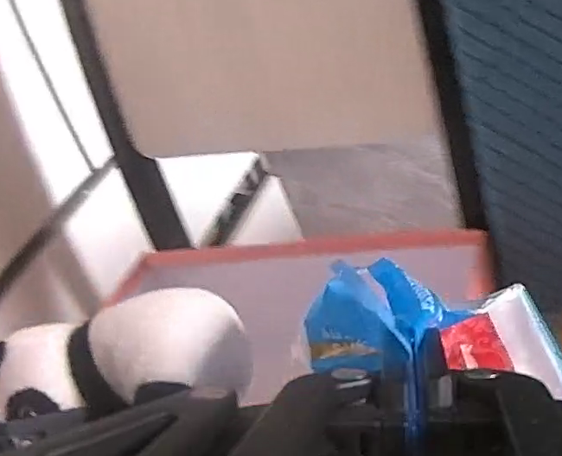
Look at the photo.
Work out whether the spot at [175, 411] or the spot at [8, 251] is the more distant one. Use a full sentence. Looking at the spot at [175, 411] and the spot at [8, 251], the one further back is the spot at [8, 251].
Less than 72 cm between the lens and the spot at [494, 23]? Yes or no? Yes
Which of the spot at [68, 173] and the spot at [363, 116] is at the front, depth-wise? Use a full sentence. Of the spot at [68, 173] and the spot at [363, 116], the one in front from the camera's view is the spot at [363, 116].
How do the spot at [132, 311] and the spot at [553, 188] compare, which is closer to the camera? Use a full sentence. Out of the spot at [132, 311] and the spot at [553, 188], closest to the camera is the spot at [132, 311].
